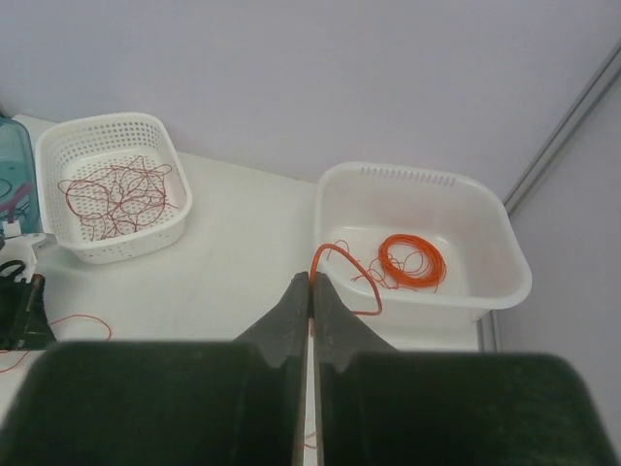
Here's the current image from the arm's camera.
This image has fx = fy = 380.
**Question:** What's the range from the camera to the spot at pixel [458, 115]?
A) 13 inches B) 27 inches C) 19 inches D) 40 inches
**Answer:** B

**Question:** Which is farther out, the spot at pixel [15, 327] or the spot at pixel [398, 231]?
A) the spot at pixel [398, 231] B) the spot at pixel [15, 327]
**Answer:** A

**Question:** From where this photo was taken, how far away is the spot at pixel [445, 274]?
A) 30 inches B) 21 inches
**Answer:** A

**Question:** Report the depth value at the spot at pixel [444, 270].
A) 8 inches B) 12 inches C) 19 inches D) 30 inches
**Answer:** D

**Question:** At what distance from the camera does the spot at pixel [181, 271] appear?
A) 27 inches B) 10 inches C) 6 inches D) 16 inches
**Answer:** A

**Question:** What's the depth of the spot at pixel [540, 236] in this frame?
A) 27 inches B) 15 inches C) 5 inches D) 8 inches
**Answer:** A

